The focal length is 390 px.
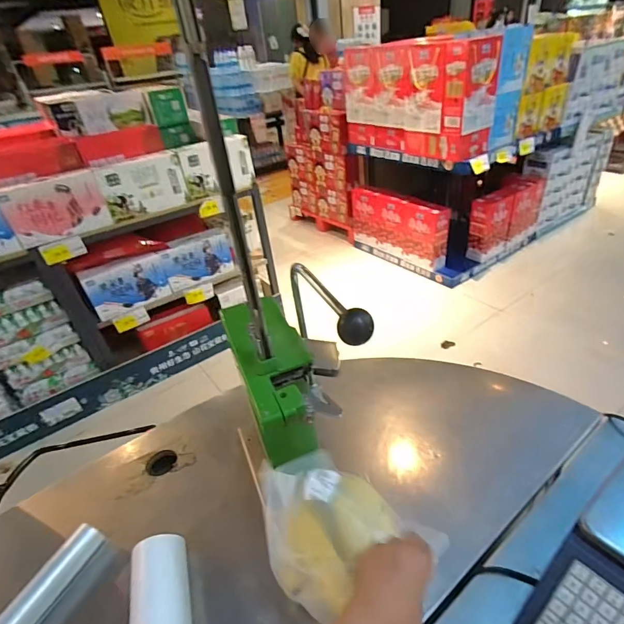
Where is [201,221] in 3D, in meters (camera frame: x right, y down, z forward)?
(-0.572, -0.466, 2.171)

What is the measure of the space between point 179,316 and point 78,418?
69.3 centimetres

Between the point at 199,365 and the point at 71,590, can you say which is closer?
the point at 71,590

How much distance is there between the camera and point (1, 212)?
1580 millimetres

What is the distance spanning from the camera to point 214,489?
69.8cm

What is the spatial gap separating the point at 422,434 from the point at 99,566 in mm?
624

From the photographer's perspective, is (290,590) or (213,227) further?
(213,227)

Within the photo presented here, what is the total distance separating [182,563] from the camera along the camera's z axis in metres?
0.544

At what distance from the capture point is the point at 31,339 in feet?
5.969

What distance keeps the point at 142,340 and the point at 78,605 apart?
5.437 ft

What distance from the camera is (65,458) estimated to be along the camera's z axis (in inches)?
51.61

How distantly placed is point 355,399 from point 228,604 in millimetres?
471

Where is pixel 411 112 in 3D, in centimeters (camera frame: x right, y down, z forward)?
(61.8, -120.5, 248.1)

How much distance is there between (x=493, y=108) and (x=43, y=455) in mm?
2714

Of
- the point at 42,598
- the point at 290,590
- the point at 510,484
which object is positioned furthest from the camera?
the point at 510,484

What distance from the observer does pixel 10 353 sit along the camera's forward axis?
5.889 ft

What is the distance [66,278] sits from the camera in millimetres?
1808

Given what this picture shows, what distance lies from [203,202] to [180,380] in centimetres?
98.5

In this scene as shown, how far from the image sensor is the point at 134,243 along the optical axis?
1997 millimetres

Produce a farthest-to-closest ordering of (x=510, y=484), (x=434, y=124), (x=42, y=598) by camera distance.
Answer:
(x=434, y=124)
(x=510, y=484)
(x=42, y=598)

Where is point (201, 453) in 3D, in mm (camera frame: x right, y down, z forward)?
(-210, 277, 758)

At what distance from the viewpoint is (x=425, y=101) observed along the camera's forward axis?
237.6 cm

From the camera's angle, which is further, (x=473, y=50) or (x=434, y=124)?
(x=434, y=124)
